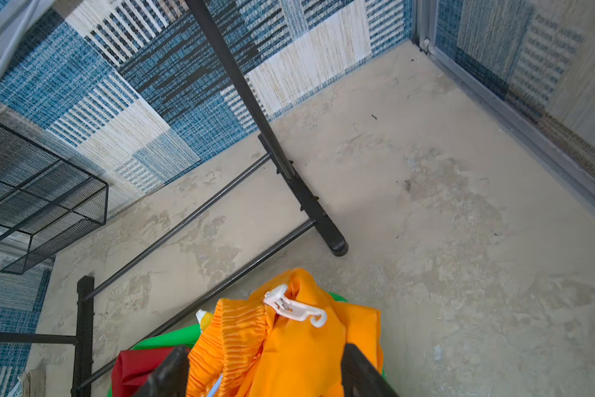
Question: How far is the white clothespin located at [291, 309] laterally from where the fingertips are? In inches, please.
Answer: right by 0.8 inches

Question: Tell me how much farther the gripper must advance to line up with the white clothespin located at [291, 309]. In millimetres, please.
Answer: approximately 88 millimetres

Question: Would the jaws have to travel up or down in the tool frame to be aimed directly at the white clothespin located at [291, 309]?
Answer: down

